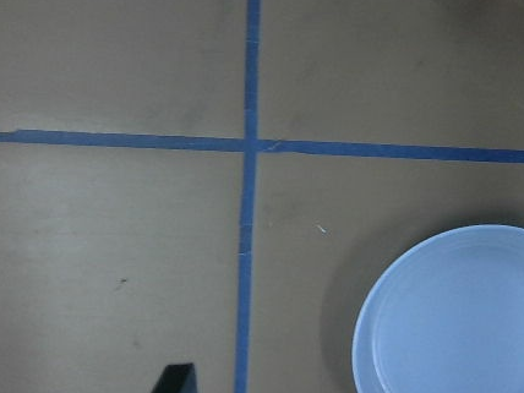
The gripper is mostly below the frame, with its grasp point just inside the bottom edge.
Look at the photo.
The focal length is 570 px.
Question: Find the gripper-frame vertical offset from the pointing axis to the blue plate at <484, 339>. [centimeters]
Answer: down by 11 cm

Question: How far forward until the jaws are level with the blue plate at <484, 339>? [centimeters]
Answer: 28 cm

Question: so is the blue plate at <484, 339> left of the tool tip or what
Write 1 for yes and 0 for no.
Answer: 0

